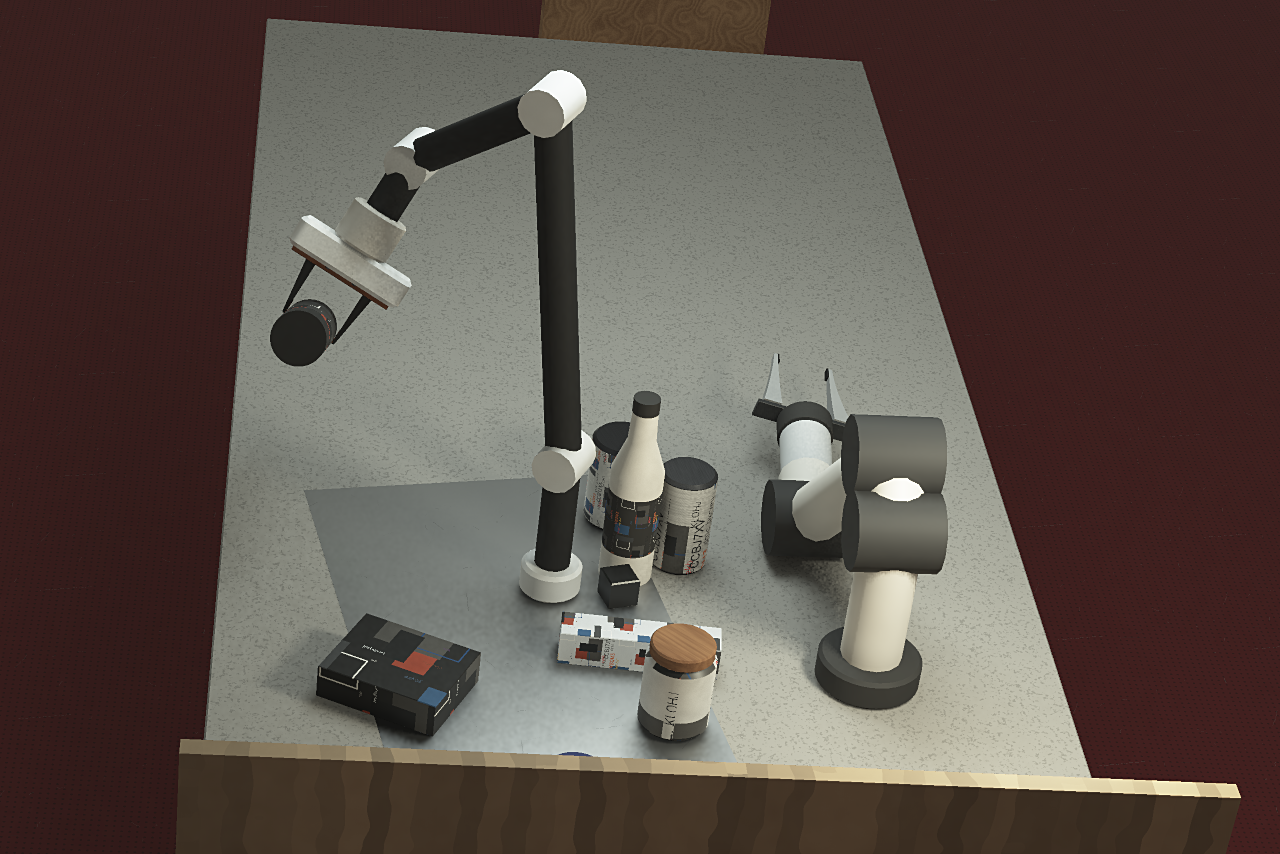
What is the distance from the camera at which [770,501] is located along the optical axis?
3311 millimetres

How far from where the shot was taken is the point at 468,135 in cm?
305.2

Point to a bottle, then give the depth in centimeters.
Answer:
(635, 493), 318.9 centimeters

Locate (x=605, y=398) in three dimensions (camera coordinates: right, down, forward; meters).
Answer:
(-0.043, -0.035, 3.597)

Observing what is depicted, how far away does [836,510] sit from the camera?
10.431 feet

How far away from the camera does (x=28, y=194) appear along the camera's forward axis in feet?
18.224

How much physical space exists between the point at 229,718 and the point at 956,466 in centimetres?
102.2

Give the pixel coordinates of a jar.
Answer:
(677, 682)

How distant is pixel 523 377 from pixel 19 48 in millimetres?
2824

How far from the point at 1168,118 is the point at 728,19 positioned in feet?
4.892

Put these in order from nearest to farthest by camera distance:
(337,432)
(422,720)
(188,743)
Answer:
(188,743), (422,720), (337,432)

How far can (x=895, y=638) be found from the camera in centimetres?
309.5

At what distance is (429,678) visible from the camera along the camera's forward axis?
118.40 inches

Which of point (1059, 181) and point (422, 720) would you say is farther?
point (1059, 181)

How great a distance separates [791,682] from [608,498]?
0.952ft

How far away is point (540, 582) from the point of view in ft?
10.486

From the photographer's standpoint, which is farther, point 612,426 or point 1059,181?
point 1059,181

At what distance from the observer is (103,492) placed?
15.510ft

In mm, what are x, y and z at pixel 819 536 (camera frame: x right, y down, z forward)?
(202, 123, 3271)
